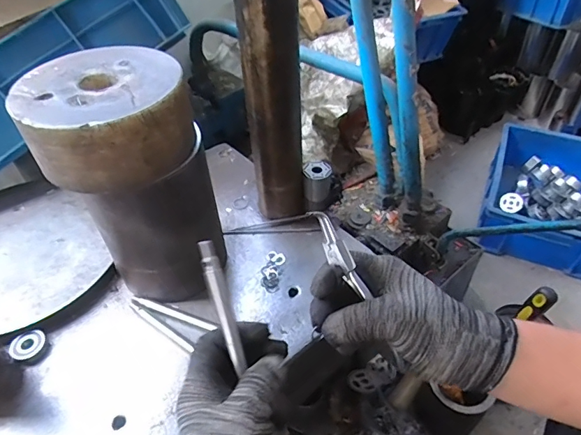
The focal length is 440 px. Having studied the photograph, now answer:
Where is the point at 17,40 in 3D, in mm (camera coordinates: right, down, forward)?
(-359, -233, 587)

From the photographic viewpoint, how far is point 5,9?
0.593 metres

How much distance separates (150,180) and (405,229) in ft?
1.455

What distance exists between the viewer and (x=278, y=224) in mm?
612

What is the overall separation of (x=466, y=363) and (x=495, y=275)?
0.817m

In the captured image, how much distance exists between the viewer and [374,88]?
0.613m

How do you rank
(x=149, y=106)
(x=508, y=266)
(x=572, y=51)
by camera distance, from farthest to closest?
(x=572, y=51) → (x=508, y=266) → (x=149, y=106)

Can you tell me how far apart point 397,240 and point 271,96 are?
0.329 m

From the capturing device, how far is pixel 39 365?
18.84 inches

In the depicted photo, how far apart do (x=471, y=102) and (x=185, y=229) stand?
1284 mm

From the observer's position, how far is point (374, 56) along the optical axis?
22.92 inches

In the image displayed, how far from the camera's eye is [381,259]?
366mm

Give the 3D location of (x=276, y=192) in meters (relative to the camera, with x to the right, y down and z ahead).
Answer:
(-0.018, -0.033, 0.578)

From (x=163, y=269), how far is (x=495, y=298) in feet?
2.757

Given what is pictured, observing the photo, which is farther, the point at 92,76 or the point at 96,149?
the point at 92,76

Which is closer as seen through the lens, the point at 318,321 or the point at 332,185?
the point at 318,321

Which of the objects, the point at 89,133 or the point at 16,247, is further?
the point at 16,247

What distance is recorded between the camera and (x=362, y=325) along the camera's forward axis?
0.325 m

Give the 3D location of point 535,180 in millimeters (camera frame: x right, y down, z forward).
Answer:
(619, -94, 1096)

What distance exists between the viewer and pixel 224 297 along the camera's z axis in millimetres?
328

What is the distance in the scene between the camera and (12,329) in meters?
0.487

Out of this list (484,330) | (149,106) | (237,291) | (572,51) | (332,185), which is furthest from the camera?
(572,51)

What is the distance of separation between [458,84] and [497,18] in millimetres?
269
